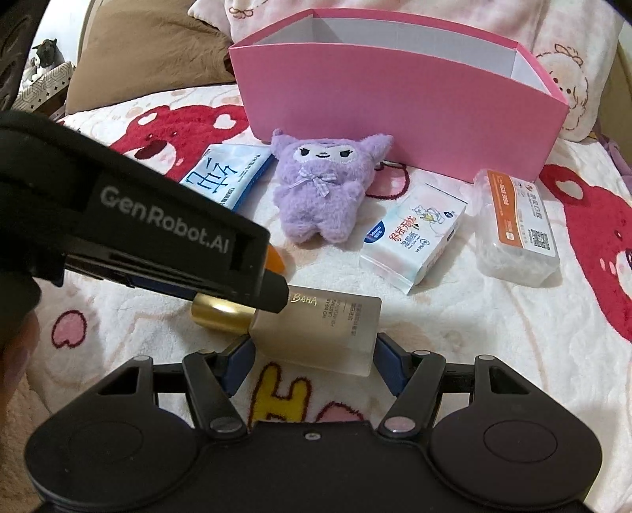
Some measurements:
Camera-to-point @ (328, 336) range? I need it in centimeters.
~12.2 cm
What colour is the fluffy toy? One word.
Purple
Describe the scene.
A black gripper marked GenRobot.AI reaches over a bed with a bear-patterned cover, close to a frosted bottle with a gold cap. A fluffy toy, small packets and a clear container with a label lie nearby. An open box and some pillows are behind them.
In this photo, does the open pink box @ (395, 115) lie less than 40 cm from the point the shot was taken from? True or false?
true
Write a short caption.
A gripper closes in on a frosted bottle among small items on a bed.
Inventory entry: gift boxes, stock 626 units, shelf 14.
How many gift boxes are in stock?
There are 626 units in stock.
